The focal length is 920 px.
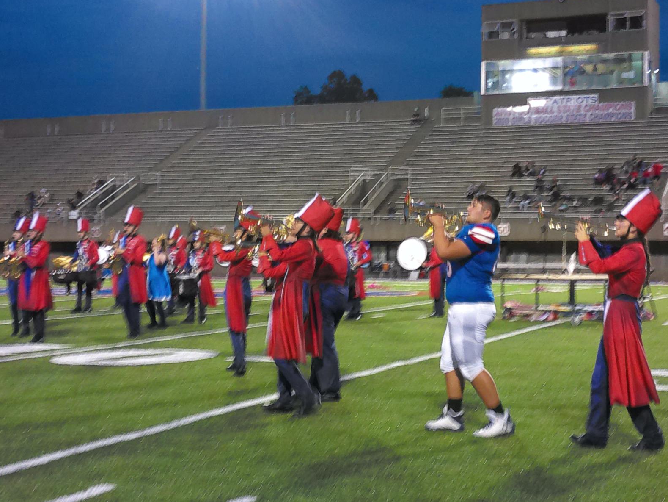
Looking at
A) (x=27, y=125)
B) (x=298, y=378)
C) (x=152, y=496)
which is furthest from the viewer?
(x=27, y=125)

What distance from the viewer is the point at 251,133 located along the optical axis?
45.6m

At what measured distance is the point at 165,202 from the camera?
40092 mm

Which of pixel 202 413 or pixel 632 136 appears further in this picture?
pixel 632 136

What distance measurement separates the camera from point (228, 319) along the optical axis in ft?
28.5

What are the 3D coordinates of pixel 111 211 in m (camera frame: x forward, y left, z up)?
(40.19, 9.64, 1.71)

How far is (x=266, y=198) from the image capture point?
1495 inches

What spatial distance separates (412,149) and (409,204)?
3002 cm

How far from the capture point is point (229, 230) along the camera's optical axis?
36992 mm

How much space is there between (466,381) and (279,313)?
8.06ft

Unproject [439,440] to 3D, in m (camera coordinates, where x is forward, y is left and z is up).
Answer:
(5.86, -0.68, -1.21)

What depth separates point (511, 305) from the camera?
15094mm

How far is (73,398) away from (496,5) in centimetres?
3607

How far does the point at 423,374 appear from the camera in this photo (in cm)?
876

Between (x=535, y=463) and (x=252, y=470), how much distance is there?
1.62 meters

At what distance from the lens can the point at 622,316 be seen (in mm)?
5507

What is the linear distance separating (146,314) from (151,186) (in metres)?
26.9

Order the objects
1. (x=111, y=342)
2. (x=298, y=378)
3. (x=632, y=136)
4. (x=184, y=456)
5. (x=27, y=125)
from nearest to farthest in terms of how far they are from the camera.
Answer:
(x=184, y=456)
(x=298, y=378)
(x=111, y=342)
(x=632, y=136)
(x=27, y=125)

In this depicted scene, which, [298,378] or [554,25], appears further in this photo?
[554,25]

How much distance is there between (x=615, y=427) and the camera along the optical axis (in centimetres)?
631

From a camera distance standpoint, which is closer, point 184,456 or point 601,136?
point 184,456

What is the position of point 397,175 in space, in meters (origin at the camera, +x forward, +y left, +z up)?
(37.85, -2.60, 3.13)

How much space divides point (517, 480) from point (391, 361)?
4.91m
